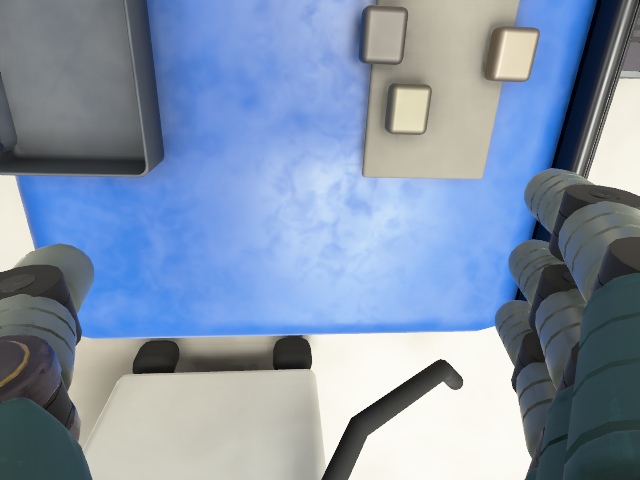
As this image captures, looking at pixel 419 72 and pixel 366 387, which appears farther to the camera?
pixel 366 387

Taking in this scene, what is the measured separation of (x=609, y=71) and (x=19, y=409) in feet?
1.645

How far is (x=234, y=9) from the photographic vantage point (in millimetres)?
354

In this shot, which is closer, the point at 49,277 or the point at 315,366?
the point at 49,277

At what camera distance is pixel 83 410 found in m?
1.457

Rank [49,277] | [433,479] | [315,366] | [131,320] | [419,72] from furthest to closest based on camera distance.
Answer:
[433,479] → [315,366] → [131,320] → [419,72] → [49,277]

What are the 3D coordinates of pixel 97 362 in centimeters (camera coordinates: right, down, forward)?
(-76.1, 41.9, 137.8)

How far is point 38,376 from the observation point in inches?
4.45

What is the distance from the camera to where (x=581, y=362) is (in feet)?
0.283

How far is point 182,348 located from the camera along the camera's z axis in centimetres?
138.5

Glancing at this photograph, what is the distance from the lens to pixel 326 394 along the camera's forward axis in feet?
5.011

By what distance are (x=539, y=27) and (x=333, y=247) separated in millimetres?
294

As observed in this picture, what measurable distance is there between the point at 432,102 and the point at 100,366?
4.713 ft

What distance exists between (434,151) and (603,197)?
27.2 centimetres

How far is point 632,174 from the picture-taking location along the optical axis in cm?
126.6

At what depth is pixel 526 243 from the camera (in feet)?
0.660

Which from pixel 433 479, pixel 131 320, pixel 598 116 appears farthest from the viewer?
pixel 433 479

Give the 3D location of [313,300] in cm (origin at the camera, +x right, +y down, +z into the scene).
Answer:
(-0.8, 7.2, 48.2)

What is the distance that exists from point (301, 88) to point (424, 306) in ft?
0.966

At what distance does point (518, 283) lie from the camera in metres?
0.195

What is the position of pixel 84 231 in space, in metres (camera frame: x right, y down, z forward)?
(-0.247, -0.009, 0.423)

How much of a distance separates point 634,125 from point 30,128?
58.37 inches

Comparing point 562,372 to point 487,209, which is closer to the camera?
point 562,372
